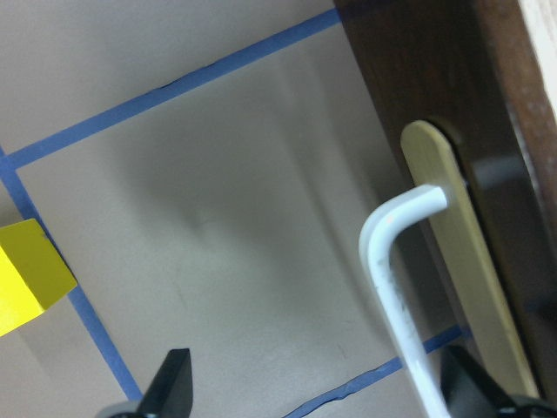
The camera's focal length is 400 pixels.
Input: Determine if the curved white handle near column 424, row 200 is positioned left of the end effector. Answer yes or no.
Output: No
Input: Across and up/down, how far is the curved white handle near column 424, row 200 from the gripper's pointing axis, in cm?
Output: Shift 4.4cm right and 6.1cm up.
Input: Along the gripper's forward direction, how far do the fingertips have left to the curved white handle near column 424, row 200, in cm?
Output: The curved white handle near column 424, row 200: 0.5cm.
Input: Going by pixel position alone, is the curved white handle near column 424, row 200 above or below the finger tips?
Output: In the camera image, the curved white handle near column 424, row 200 is above the finger tips.
